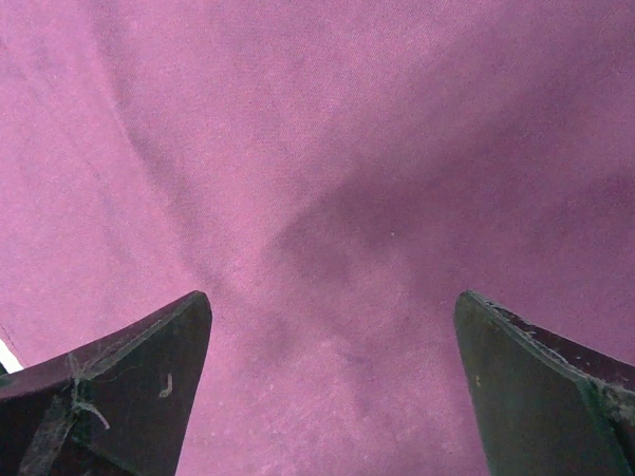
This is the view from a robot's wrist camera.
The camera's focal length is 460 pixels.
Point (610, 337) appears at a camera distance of 0.162 m.
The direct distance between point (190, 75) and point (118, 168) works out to 0.052 m.
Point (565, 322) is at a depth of 0.166 m.
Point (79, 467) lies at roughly 0.075 m from the camera.
